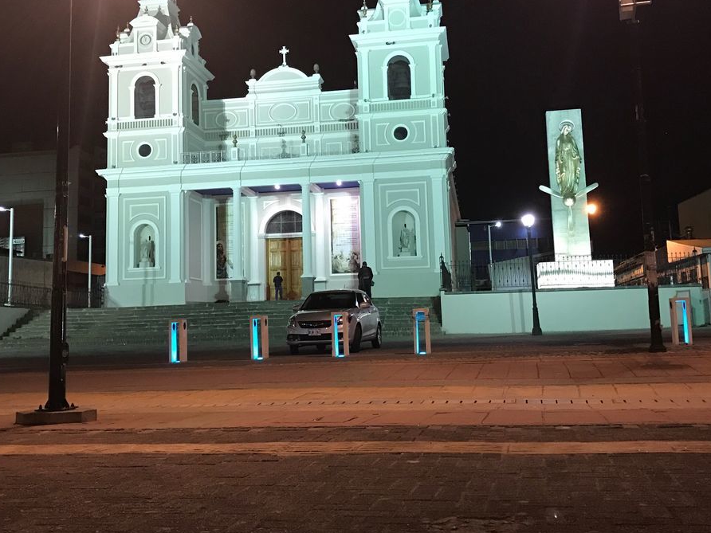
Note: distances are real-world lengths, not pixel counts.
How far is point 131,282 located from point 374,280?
11.3 meters

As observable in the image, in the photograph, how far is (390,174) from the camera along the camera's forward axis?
1456 inches

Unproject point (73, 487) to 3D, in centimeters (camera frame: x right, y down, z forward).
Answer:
(-195, 153, 575)

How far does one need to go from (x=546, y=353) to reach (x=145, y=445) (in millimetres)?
11393

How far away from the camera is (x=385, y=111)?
37.6 meters

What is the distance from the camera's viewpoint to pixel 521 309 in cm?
2848

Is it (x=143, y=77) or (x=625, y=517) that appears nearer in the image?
(x=625, y=517)

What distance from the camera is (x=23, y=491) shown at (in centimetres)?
567

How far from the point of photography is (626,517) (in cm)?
459

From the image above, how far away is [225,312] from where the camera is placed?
107 ft

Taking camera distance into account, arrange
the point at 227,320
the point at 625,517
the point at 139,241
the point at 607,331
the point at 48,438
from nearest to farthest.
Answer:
1. the point at 625,517
2. the point at 48,438
3. the point at 607,331
4. the point at 227,320
5. the point at 139,241

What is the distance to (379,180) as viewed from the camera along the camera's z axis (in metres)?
37.1

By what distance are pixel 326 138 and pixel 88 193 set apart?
37.5 m

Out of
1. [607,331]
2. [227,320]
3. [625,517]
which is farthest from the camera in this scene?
[227,320]

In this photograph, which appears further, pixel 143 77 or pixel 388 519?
pixel 143 77

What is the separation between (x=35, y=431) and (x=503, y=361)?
30.8 ft

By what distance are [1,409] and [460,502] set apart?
8.04 m

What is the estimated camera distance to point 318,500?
203 inches

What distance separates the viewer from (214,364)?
1809 centimetres

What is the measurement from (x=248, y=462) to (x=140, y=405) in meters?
4.89

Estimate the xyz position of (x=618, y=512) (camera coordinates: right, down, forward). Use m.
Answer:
(1.46, 1.36, 4.69)

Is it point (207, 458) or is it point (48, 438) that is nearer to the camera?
point (207, 458)

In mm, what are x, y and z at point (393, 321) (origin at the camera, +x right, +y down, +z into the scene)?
(1390, 2019, 30622)
